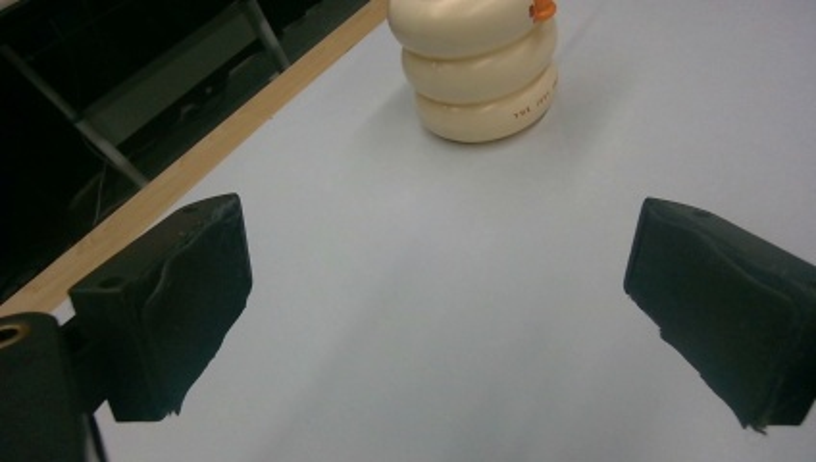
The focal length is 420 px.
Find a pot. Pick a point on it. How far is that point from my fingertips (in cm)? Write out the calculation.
Where the fingertips would meet: at (426, 213), depth ≈ 10.8 cm
Pot: at (476, 72), depth ≈ 24.7 cm
Ahead = object depth - fingertip depth = 24.7 - 10.8 = 13.9 cm
Right of the fingertips ≈ 3.6 cm
Down from the fingertips ≈ -9.0 cm
Distance = √(ahead² + right² + down²) = √(13.9² + 3.6² + (-9.0)²) = 16.9 cm
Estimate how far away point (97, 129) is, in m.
1.37
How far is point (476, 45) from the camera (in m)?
0.23
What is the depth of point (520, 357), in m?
0.20
